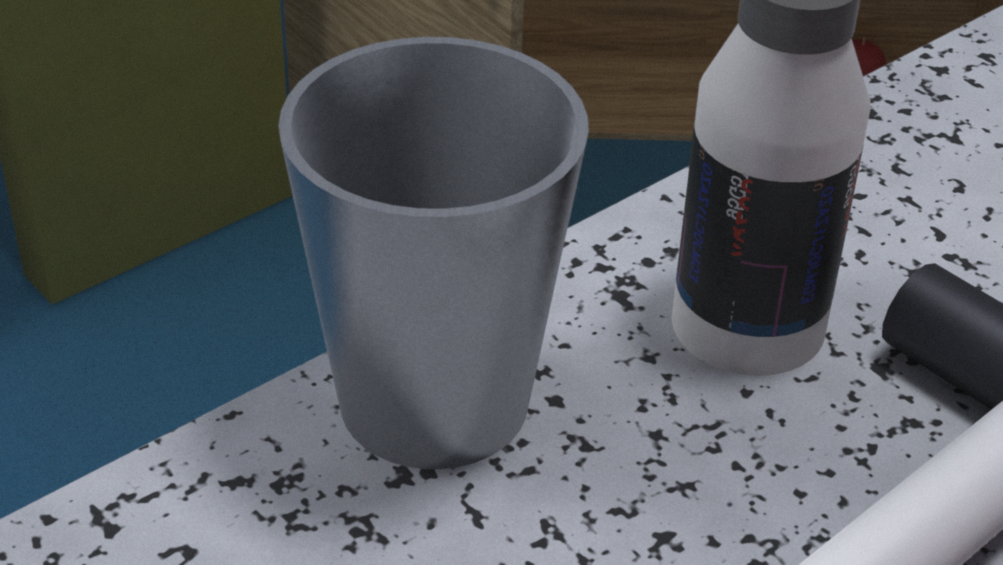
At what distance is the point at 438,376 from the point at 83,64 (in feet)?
4.420

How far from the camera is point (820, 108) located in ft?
1.449

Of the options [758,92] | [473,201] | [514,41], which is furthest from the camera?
[514,41]

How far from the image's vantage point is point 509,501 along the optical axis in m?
0.457

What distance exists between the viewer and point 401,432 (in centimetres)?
45.5

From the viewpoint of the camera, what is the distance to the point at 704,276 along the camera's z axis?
48.3cm

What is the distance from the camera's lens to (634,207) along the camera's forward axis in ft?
1.819

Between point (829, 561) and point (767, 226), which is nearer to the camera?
point (829, 561)

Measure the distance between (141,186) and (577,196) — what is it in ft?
1.647

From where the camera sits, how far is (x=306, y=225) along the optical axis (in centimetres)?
42.2

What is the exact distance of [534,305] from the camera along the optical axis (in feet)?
1.430

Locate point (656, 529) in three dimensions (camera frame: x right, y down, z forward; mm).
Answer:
(40, 64, 451)

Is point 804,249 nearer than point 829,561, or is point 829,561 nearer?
point 829,561

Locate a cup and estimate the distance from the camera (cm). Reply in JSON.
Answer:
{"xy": [433, 277], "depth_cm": 41.0}

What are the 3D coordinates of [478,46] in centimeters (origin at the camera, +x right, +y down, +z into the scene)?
(-0.6, -6.1, 44.9)

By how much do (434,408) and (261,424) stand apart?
0.189ft

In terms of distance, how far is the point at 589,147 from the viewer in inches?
82.15

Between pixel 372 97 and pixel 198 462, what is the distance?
10.8cm
